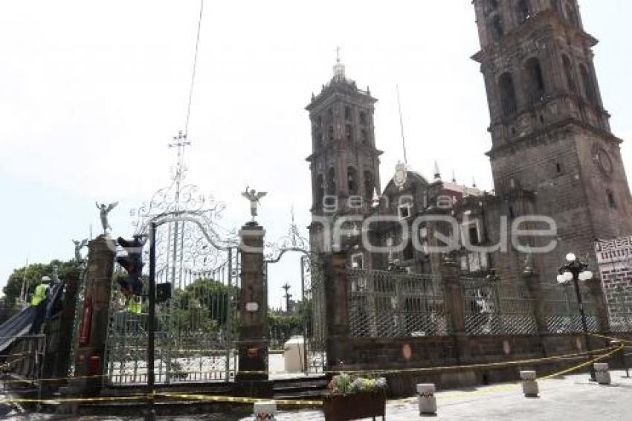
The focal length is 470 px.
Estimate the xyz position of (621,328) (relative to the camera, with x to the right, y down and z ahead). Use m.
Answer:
(15.62, 6.03, 23.95)

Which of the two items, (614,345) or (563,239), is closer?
(614,345)

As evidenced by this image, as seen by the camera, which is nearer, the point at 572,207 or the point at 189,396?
the point at 189,396

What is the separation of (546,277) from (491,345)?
1774cm

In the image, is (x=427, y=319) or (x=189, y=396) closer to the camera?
(x=189, y=396)

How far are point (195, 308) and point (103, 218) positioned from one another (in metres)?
3.79

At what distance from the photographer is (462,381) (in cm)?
1502

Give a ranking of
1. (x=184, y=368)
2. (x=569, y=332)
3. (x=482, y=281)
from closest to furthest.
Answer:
(x=184, y=368) → (x=482, y=281) → (x=569, y=332)

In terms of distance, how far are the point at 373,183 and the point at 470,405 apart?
149 ft

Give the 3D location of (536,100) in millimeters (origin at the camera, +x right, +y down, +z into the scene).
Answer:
(16944, -8429, 35969)

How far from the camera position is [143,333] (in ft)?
42.2

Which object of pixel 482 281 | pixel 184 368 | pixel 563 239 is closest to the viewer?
pixel 184 368

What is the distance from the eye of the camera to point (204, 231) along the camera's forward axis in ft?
43.9

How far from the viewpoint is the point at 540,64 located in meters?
35.8

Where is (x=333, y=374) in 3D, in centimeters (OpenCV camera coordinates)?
(46, 436, 1244)

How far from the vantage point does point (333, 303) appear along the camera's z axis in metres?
13.0

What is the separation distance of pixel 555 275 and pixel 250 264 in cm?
2564

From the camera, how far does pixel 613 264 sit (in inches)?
1117

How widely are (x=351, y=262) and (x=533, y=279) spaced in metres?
26.6

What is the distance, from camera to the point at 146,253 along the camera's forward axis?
1376cm

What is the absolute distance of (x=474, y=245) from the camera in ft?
124

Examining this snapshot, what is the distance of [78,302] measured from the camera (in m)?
14.1

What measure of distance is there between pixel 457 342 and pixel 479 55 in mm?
32224
